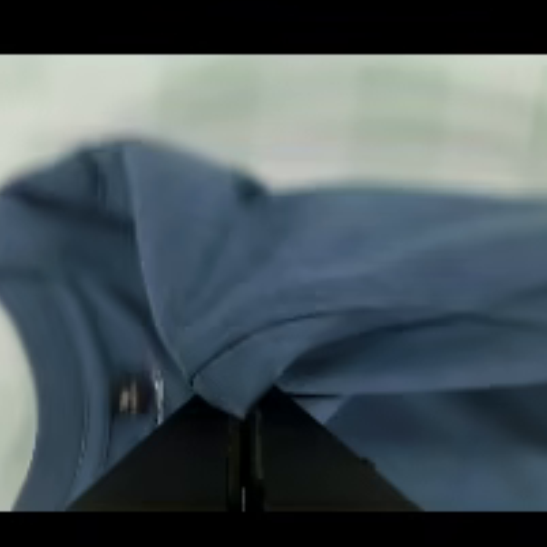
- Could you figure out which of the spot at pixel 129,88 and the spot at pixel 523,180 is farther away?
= spot at pixel 523,180
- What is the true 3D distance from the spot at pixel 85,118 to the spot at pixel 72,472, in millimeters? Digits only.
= 139
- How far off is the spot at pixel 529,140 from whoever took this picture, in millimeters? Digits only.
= 272
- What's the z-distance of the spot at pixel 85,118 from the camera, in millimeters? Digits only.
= 235
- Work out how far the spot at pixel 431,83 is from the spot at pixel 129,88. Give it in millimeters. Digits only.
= 115
